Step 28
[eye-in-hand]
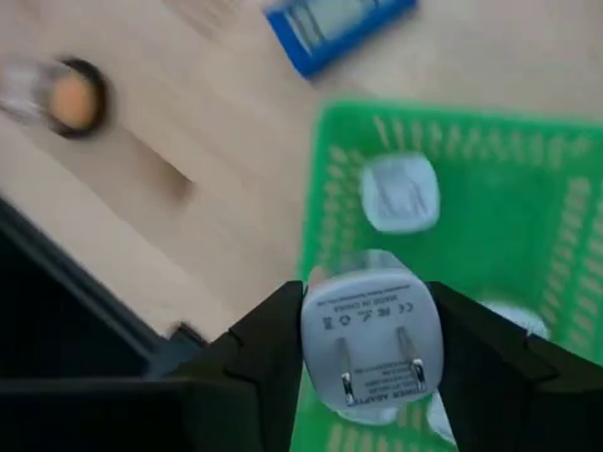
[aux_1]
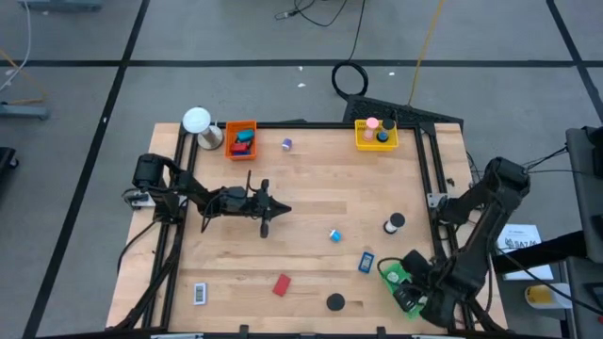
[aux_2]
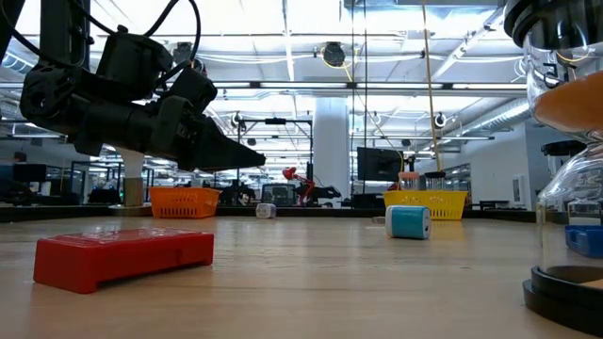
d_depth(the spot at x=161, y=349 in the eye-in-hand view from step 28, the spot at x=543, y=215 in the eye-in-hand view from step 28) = 0.071 meters
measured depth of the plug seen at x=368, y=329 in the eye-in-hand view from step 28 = 0.080 meters
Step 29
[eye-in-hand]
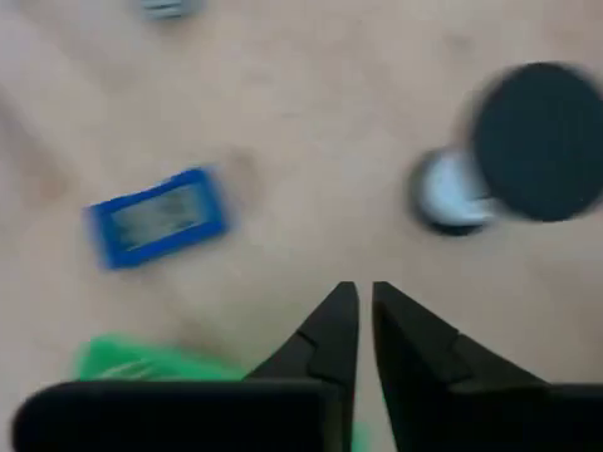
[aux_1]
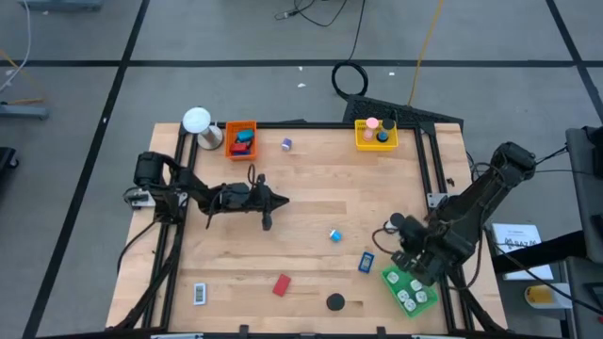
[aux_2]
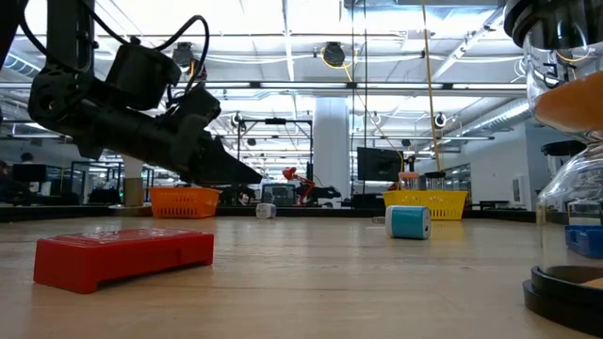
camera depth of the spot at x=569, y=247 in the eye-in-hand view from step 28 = 0.173 meters
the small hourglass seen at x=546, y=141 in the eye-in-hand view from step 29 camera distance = 0.110 meters
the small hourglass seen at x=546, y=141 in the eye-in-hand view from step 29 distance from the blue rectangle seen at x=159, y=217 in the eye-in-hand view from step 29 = 0.170 meters
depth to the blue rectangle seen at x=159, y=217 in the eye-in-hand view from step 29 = 0.205 meters
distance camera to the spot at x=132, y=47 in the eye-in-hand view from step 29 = 0.228 meters
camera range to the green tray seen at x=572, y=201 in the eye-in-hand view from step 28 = 0.172 meters
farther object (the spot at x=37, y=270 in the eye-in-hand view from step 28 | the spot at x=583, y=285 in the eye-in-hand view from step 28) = the spot at x=37, y=270 in the eye-in-hand view from step 28
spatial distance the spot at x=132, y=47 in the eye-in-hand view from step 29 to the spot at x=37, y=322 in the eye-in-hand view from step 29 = 0.157 meters
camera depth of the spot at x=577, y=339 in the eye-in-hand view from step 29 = 0.195 meters
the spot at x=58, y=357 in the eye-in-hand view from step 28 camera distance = 0.284 meters
